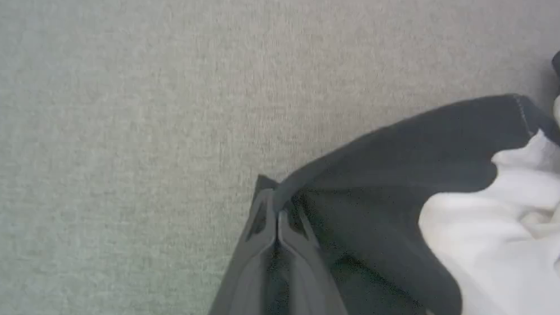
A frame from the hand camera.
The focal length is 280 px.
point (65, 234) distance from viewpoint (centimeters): 13.7
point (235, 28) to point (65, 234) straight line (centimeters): 15.4
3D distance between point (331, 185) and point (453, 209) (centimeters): 6.8
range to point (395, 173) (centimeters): 14.2
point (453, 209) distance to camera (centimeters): 14.1
